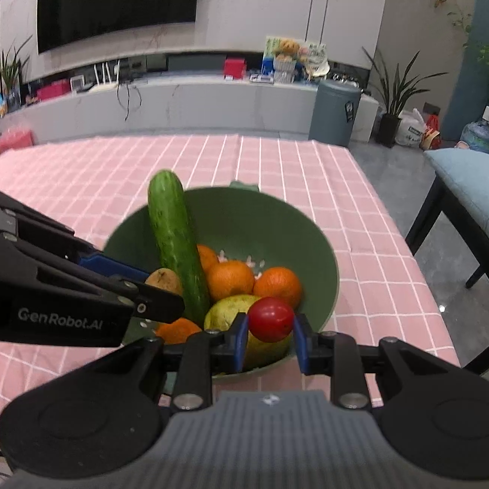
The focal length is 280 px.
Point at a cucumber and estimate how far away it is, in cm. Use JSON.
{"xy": [170, 219], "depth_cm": 22.9}
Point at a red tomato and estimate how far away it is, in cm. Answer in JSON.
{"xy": [270, 315], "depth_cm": 14.2}
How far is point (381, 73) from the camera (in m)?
1.560
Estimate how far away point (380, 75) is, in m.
1.543
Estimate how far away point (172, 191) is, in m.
0.235
